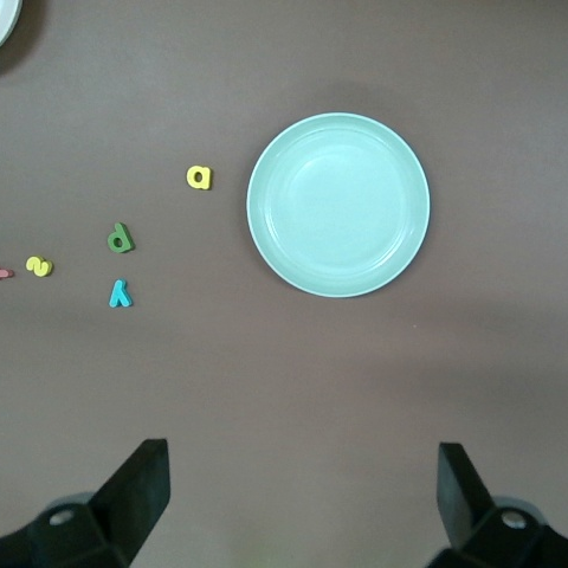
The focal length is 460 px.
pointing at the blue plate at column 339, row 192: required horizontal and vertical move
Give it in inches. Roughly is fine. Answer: Right: 1 inch, then up: 5 inches.
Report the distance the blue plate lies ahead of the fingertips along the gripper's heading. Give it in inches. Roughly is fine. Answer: Roughly 14 inches.
